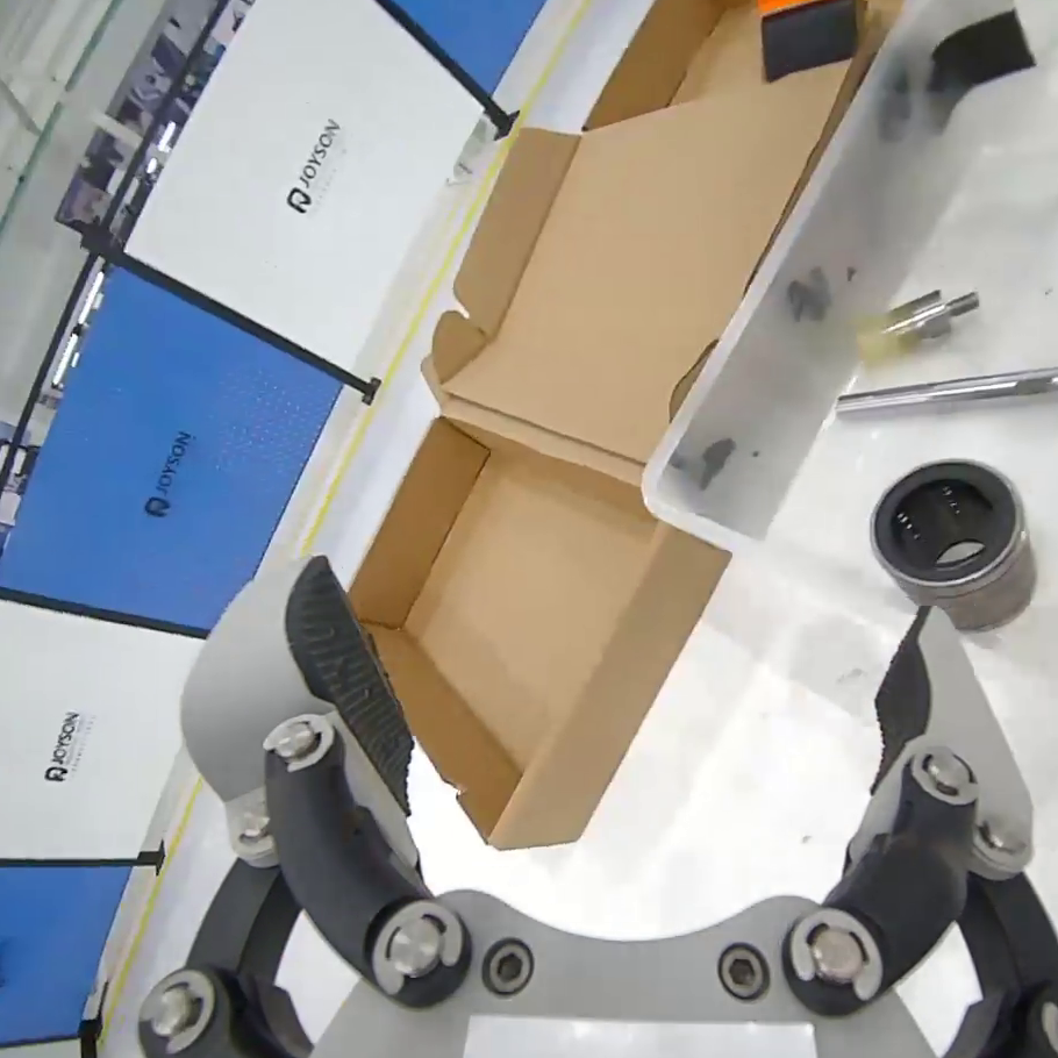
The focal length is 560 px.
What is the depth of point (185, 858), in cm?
245.9
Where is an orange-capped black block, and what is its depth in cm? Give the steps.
Location: (812, 16)
Endpoints: (760, 35), (863, 6)
Span in the image = sqrt((863 - 760)^2 + (35 - 6)^2) = 107 px
Real span ≈ 6.1 cm
Depth = focal length * real span / span in the image = 560 * 6.1 / 107 = 31.9 cm
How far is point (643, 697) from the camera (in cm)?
33.1
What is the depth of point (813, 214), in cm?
25.9
